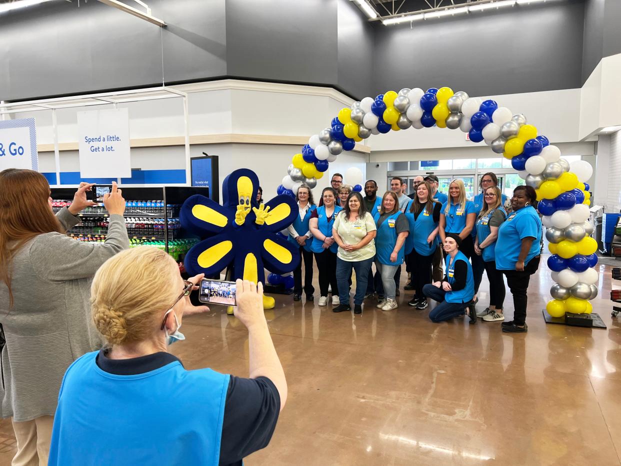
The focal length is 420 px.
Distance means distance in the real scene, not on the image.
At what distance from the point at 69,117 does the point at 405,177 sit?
29.2 feet

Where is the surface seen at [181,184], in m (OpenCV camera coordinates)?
(-1.60, -0.61, 5.19)

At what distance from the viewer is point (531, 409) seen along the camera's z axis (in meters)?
2.74

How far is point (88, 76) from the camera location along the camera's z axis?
30.8ft

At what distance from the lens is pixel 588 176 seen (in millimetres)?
4410

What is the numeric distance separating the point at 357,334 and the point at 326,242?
128 cm

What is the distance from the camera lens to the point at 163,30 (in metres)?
8.68

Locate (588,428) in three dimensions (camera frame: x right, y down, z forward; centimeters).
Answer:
(168, 118, 253)

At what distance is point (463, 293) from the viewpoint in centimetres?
435

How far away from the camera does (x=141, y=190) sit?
491 centimetres

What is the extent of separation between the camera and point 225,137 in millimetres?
8375

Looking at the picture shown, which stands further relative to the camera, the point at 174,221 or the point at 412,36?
the point at 412,36

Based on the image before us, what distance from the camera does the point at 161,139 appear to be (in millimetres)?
8898

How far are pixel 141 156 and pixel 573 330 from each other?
870cm

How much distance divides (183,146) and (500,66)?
789 centimetres

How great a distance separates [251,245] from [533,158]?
3070 millimetres

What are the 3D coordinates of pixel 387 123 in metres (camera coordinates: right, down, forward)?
(0.96, -1.36, 5.21)

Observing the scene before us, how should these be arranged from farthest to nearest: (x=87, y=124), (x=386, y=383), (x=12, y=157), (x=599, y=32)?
(x=599, y=32), (x=87, y=124), (x=12, y=157), (x=386, y=383)

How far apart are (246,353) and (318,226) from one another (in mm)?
2010

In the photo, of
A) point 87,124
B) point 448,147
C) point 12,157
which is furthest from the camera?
point 448,147

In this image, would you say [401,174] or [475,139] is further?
[401,174]

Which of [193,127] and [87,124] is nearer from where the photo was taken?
[87,124]

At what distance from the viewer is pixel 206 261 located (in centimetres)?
439
